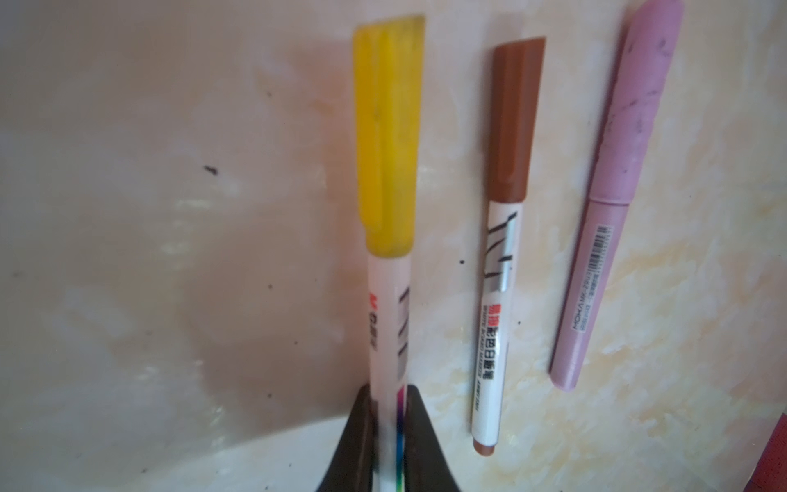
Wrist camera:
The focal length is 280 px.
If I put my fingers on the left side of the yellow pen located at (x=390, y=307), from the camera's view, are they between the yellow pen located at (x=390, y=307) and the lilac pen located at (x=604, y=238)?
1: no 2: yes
1
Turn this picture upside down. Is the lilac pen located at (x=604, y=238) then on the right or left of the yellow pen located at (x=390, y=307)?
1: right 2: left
2
